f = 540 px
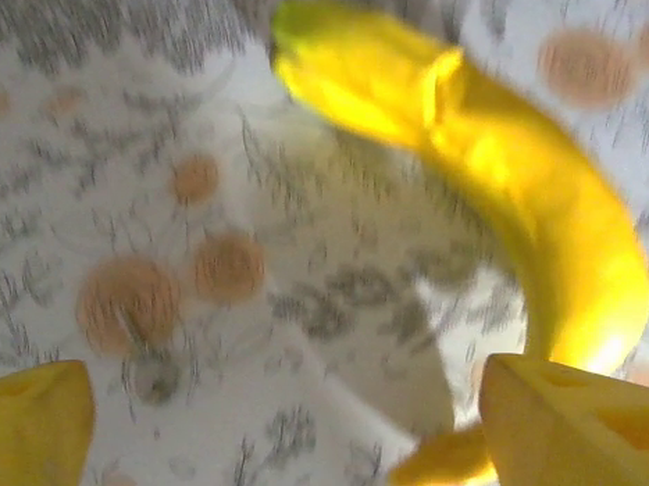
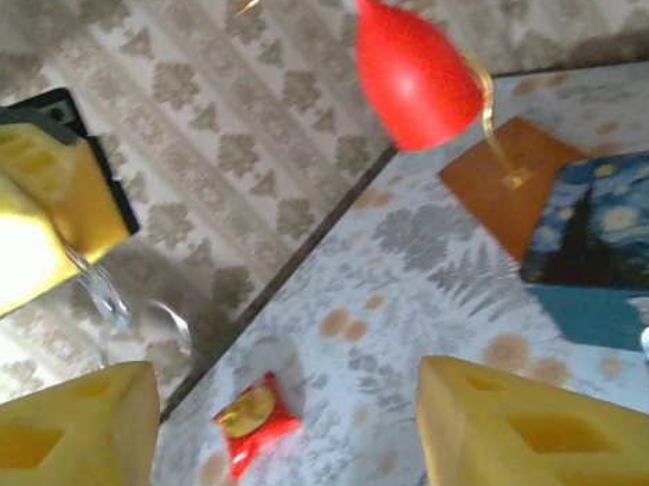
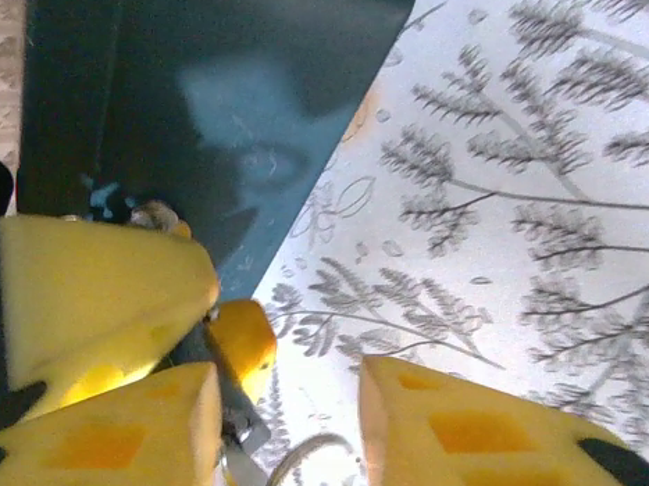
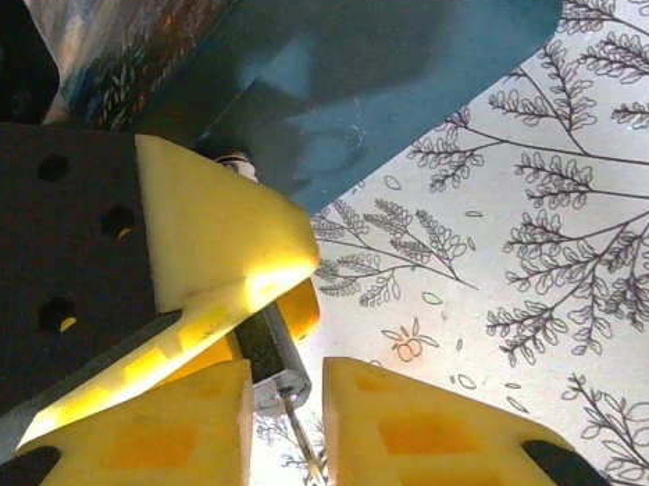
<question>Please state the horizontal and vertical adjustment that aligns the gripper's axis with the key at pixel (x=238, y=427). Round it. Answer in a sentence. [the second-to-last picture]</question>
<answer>Move 1 centimetre to the left and 2 centimetres down to align with the key at pixel (x=238, y=427).</answer>
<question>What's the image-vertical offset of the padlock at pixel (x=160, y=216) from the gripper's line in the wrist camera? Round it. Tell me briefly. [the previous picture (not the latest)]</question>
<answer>1 centimetre up in the tool frame.</answer>
